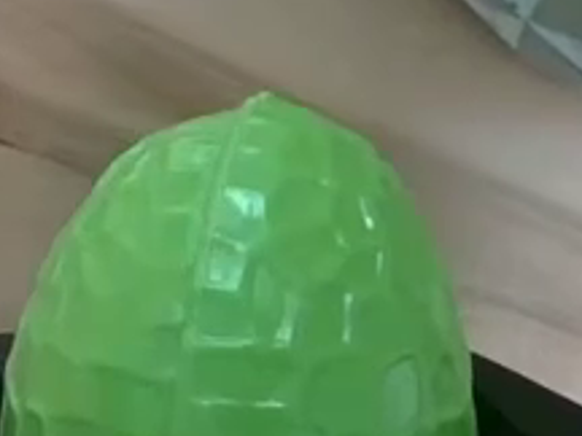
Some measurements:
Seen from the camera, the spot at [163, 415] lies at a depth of 3.0 inches.
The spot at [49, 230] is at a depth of 5.0 inches.
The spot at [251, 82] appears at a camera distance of 5.3 inches.
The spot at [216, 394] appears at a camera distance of 3.0 inches.
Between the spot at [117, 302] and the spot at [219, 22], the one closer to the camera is the spot at [117, 302].
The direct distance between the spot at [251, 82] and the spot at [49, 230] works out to 1.5 inches.
